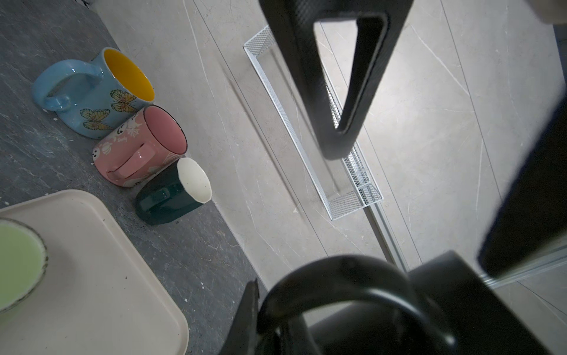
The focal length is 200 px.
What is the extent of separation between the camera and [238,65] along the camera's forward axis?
539mm

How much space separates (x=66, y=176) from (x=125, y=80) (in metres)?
0.171

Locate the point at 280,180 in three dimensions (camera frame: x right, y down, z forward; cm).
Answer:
(3.0, 1.0, 60.5)

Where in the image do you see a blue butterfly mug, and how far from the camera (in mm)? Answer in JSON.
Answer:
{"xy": [91, 95], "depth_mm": 281}

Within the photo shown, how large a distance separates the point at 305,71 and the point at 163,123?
13.64 inches

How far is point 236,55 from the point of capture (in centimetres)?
53.3

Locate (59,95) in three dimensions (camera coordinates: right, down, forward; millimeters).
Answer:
(-273, -100, 258)

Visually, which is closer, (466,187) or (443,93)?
(443,93)

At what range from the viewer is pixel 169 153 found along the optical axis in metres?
0.311

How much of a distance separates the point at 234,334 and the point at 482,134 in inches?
30.11

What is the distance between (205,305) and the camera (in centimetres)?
39.2

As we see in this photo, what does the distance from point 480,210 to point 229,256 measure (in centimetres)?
73.7

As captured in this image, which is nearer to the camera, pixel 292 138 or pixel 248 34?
pixel 292 138

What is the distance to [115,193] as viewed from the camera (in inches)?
12.96

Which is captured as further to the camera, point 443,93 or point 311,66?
point 443,93

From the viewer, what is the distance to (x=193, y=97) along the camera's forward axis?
0.565 metres

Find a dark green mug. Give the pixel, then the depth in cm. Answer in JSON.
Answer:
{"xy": [171, 191], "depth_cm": 31.1}

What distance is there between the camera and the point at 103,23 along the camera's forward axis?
534 millimetres

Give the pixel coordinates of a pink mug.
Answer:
(139, 147)

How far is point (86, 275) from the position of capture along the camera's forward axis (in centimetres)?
24.1
